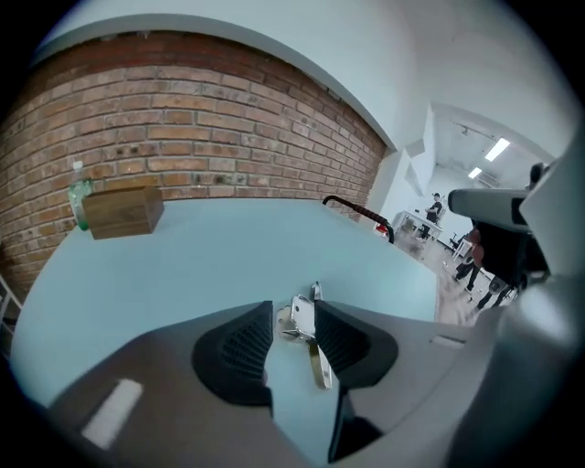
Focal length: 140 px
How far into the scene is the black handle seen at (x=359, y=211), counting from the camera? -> Looks like 68.7cm.
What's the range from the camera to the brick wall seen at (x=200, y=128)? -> Approximately 37.9cm.
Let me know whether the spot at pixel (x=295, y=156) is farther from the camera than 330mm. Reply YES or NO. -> YES
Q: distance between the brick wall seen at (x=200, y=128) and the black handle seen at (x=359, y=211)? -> Best guess: 81.0cm.
